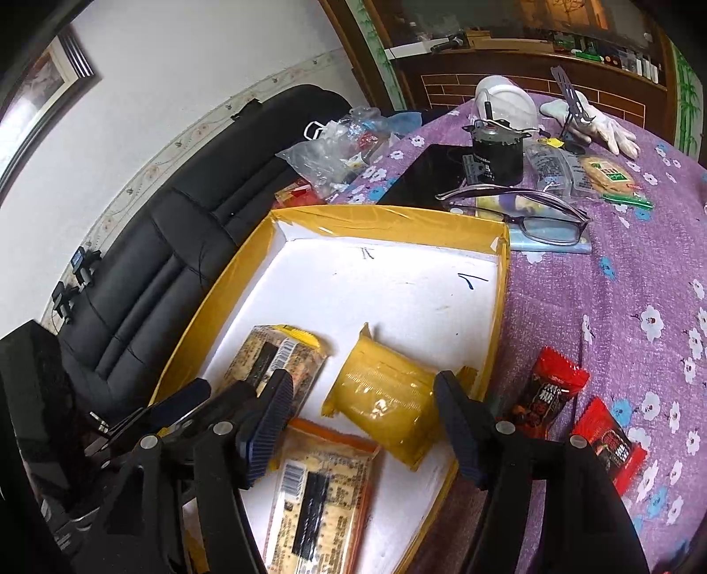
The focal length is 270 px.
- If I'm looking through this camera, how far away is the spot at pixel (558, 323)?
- Approx. 5.8 in.
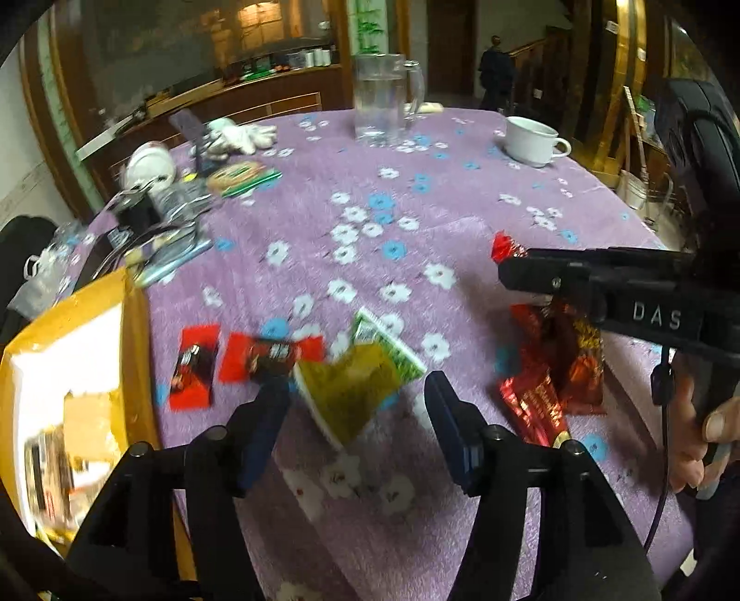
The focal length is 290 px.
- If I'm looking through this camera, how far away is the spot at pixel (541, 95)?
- Approx. 79.6 in.
